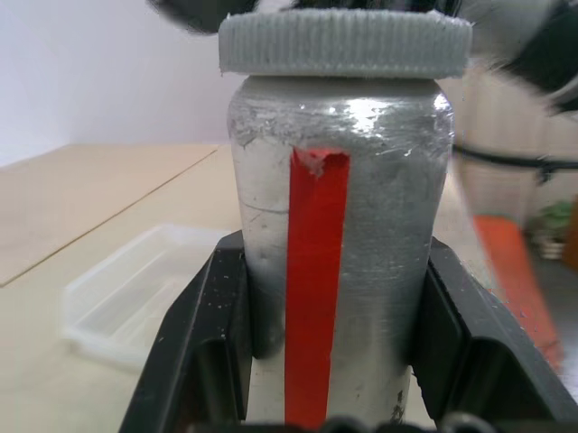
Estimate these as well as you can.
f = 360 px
(1) Straight-line distance, the surface at (273, 394) to the jar at (336, 244)?
Solution: 0.045 m
(2) Give the depth of the jar at (336, 244) relative to the camera.
Solution: 0.059 m
(3) Compute the norm of the vector from the surface at (247, 360) to the surface at (339, 363).
Solution: 0.019 m
(4) Next, the distance between the surface at (76, 258) and the surface at (267, 378).
Solution: 0.280 m
